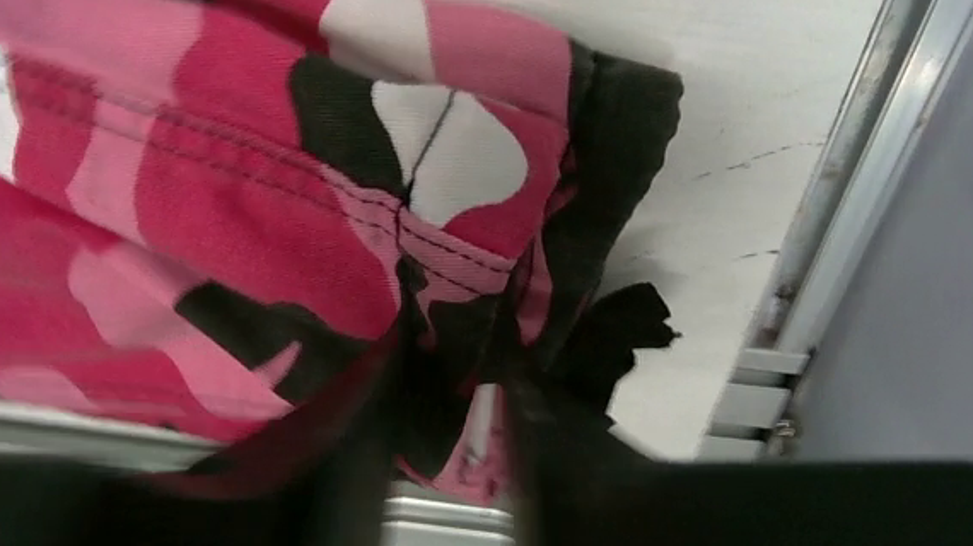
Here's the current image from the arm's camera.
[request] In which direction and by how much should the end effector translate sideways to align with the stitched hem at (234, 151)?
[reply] The arm's lateral step to align the jaws with the stitched hem at (234, 151) is 1.9 inches to the left.
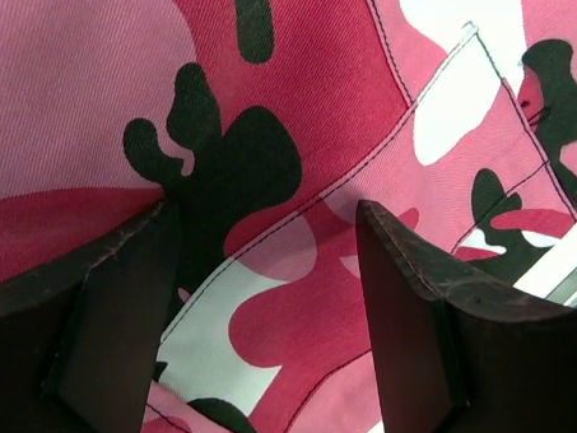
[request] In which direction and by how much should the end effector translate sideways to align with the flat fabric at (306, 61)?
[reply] The arm's lateral step to align the jaws with the flat fabric at (306, 61) is 0.4 inches to the right.
